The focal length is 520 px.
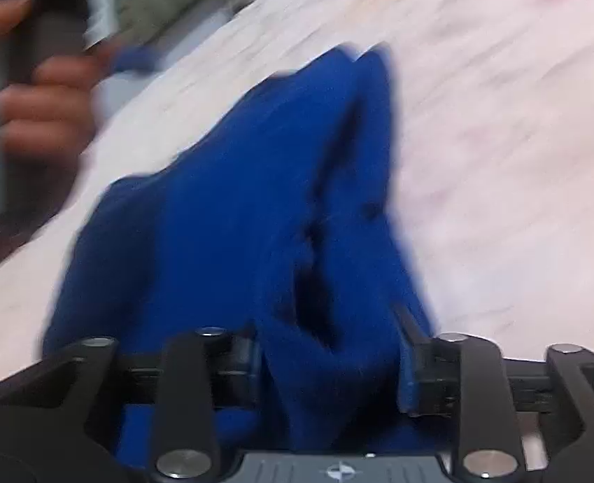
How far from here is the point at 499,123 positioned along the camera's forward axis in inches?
7.58

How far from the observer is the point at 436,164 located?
203mm

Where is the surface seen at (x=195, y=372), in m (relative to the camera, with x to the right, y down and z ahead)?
(-0.017, 0.022, 0.085)

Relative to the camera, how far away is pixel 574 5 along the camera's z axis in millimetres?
204

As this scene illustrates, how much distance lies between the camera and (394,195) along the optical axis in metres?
0.207

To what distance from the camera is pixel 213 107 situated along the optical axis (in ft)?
1.492

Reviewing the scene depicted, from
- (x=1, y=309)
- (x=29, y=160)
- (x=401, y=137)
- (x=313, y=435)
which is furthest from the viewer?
(x=1, y=309)

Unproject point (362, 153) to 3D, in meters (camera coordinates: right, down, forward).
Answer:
(0.029, -0.039, 0.228)

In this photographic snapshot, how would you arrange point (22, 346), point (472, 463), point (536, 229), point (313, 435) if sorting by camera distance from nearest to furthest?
point (472, 463)
point (313, 435)
point (536, 229)
point (22, 346)

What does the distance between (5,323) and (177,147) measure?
0.254 meters

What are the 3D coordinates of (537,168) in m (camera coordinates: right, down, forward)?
(0.082, -0.024, 0.164)

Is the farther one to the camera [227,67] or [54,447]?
[227,67]

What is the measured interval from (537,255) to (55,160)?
0.176 metres

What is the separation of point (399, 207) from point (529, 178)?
54mm

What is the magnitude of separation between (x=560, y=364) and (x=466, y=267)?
0.079 metres

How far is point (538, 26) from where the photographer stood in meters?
0.214

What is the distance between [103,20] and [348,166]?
1.424 m

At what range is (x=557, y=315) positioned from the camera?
12.7 cm

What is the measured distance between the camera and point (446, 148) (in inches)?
8.10

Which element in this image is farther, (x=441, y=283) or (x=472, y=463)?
(x=441, y=283)

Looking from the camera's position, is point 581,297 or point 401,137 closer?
point 581,297

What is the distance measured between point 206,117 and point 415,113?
0.845 feet

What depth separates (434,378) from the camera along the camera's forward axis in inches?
3.61
